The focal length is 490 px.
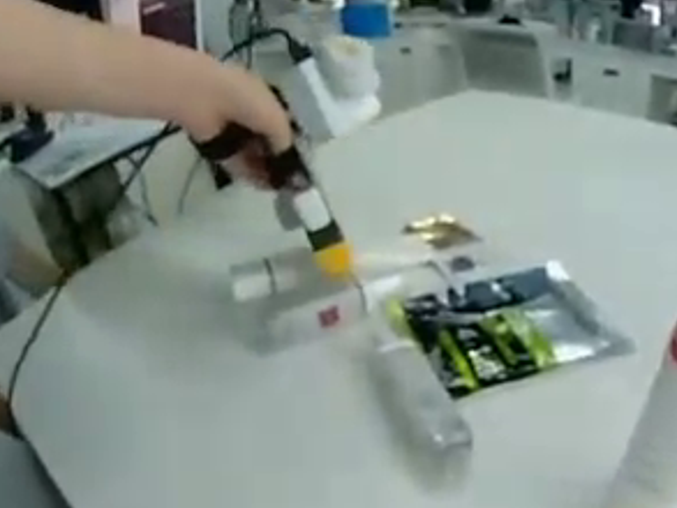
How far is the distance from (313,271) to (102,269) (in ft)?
1.006

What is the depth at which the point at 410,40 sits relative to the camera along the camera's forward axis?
2.633 metres

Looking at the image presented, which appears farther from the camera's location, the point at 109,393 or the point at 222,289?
the point at 222,289

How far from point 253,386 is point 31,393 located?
22.5 cm

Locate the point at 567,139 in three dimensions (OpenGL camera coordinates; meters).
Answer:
(0.387, 0.217, -0.778)

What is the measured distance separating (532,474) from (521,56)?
192.8 centimetres

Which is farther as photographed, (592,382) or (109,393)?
(109,393)

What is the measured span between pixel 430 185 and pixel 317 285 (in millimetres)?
271

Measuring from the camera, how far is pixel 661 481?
0.160 meters

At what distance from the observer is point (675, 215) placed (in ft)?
1.644

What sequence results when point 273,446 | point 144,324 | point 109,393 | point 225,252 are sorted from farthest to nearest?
1. point 225,252
2. point 144,324
3. point 109,393
4. point 273,446

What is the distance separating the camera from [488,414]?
28.3cm

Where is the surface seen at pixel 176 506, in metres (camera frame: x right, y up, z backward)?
(-0.101, -0.145, -0.253)

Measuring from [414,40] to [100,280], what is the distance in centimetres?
251.5

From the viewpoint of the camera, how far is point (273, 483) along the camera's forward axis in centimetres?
26.1

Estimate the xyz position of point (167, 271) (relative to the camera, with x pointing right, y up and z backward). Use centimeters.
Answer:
(-18.9, -1.3, -52.3)

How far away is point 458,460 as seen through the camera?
0.256 meters

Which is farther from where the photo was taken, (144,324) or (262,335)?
(144,324)

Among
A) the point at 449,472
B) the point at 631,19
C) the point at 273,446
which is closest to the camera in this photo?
the point at 449,472

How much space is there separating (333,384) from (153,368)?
0.157 meters

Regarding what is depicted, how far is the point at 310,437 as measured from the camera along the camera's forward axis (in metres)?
0.289

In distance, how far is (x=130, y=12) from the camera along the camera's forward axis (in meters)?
0.719

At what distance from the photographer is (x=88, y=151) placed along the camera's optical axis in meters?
0.604
